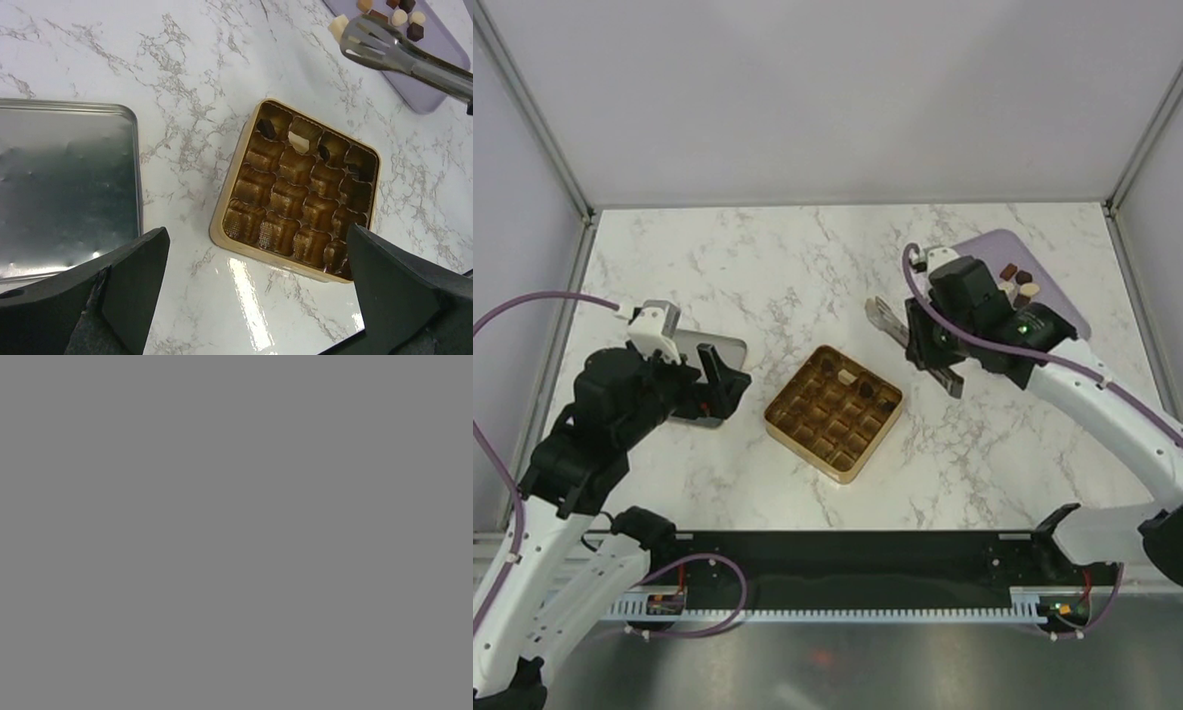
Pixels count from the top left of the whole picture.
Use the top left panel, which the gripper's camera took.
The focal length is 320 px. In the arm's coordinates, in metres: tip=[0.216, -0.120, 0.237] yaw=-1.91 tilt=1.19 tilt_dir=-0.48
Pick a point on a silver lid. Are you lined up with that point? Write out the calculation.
Silver lid: at (66, 189)
Where the gripper would land if it went straight down: (190, 266)
Gap right in the image ≈ -0.134 m
Gap up in the image ≈ 0.075 m
Image right, in the arm's axes = (cos(yaw), sin(yaw)) = (cos(-1.91), sin(-1.91)) = (-0.333, -0.943)
Image up, in the arm's axes = (-sin(yaw), cos(yaw)) = (0.943, -0.333)
Move = gap right × image right + gap up × image up = -0.134 × (-0.333, -0.943) + 0.075 × (0.943, -0.333) = (0.115, 0.101) m
Target = tip + move = (0.216, -0.120) + (0.115, 0.101) = (0.331, -0.019) m
Length of the move = √(0.115² + 0.101²) = 0.153 m
Lined up (within 0.02 m)? 0.153 ≥ 0.02, so no
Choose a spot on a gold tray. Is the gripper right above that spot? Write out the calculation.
Gold tray: at (281, 197)
Where the gripper would land if it went straight down: (190, 266)
Gap right in the image ≈ 0.102 m
Gap up in the image ≈ 0.084 m
Image right, in the arm's axes = (cos(yaw), sin(yaw)) = (cos(-1.91), sin(-1.91)) = (-0.333, -0.943)
Image up, in the arm's axes = (-sin(yaw), cos(yaw)) = (0.943, -0.333)
Move = gap right × image right + gap up × image up = 0.102 × (-0.333, -0.943) + 0.084 × (0.943, -0.333) = (0.045, -0.124) m
Target = tip + move = (0.216, -0.120) + (0.045, -0.124) = (0.261, -0.244) m
Length of the move = √(0.045² + (-0.124)²) = 0.132 m
Lined up (within 0.02 m)? 0.132 ≥ 0.02, so no
